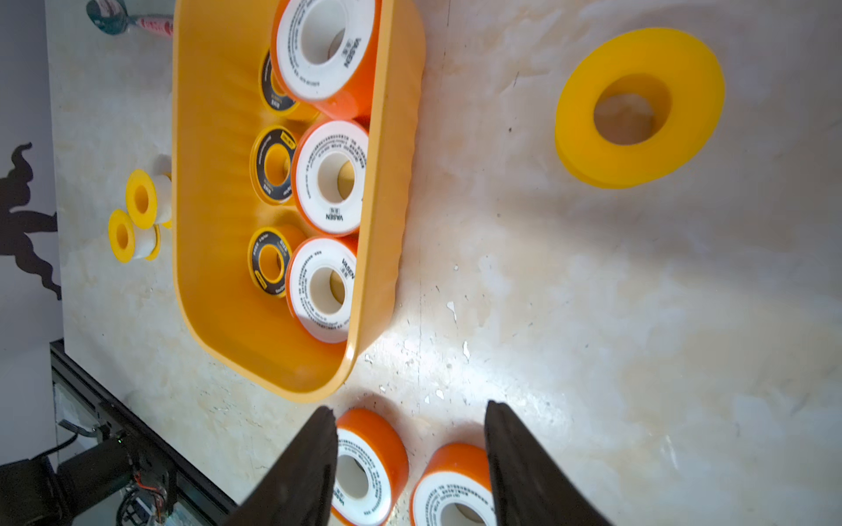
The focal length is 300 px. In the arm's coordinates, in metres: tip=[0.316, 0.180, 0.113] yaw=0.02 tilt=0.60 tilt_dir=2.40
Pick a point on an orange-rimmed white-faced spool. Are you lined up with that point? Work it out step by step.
Orange-rimmed white-faced spool: pixel (322, 267)
Spot straight below the gripper: (485, 333)
Error right in the image ≈ -0.107 m
Error up in the image ≈ 0.036 m
Image right, in the arm's axes = (cos(yaw), sin(yaw)) = (cos(0.02), sin(0.02)) = (1.000, 0.020)
Image up, in the arm's axes = (-sin(yaw), cos(yaw)) = (-0.020, 1.000)
Move = error right × image right + error up × image up = -0.107 × (1.000, 0.020) + 0.036 × (-0.020, 1.000) = (-0.108, 0.034) m
Goal = tip + move = (0.316, 0.180) + (-0.108, 0.034) = (0.208, 0.214) m
Distance to move = √((-0.108)² + 0.034²) = 0.113 m
Lined up (within 0.02 m)? 0.113 ≥ 0.02, so no
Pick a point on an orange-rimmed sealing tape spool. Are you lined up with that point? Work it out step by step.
Orange-rimmed sealing tape spool: pixel (372, 463)
Spot straight below the gripper: (485, 333)
Error right in the image ≈ -0.072 m
Error up in the image ≈ -0.091 m
Image right, in the arm's axes = (cos(yaw), sin(yaw)) = (cos(0.02), sin(0.02)) = (1.000, 0.020)
Image up, in the arm's axes = (-sin(yaw), cos(yaw)) = (-0.020, 1.000)
Move = error right × image right + error up × image up = -0.072 × (1.000, 0.020) + (-0.091) × (-0.020, 1.000) = (-0.070, -0.092) m
Goal = tip + move = (0.316, 0.180) + (-0.070, -0.092) = (0.246, 0.088) m
Distance to move = √((-0.070)² + (-0.092)²) = 0.116 m
Lined up (within 0.02 m)? 0.116 ≥ 0.02, so no
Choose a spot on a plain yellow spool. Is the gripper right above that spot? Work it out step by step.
Plain yellow spool: pixel (659, 64)
Spot straight below the gripper: (485, 333)
Error right in the image ≈ 0.074 m
Error up in the image ≈ 0.122 m
Image right, in the arm's axes = (cos(yaw), sin(yaw)) = (cos(0.02), sin(0.02)) = (1.000, 0.020)
Image up, in the arm's axes = (-sin(yaw), cos(yaw)) = (-0.020, 1.000)
Move = error right × image right + error up × image up = 0.074 × (1.000, 0.020) + 0.122 × (-0.020, 1.000) = (0.072, 0.123) m
Goal = tip + move = (0.316, 0.180) + (0.072, 0.123) = (0.388, 0.303) m
Distance to move = √(0.072² + 0.123²) = 0.143 m
Lined up (within 0.02 m)? 0.143 ≥ 0.02, so no
